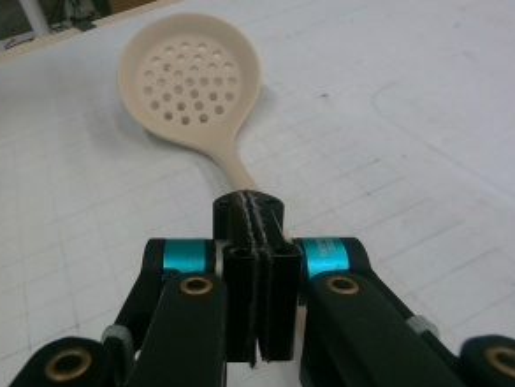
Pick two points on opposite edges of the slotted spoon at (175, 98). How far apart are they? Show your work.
True size ≈ 8.9 cm
Endpoints: (122, 96), (254, 103)
Size in the image = √((254 - 122)² + (103 - 96)²) = 132 px
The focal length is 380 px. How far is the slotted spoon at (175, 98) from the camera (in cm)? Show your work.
Depth = focal length × true size / size in the image = 380 × 8.9 / 132 = 25.6 cm
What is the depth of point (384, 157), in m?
0.22
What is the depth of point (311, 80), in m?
0.29
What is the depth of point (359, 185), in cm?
20.8
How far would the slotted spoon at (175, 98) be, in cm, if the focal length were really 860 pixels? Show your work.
Depth = focal length × true size / size in the image = 860 × 8.9 / 132 = 58.0 cm
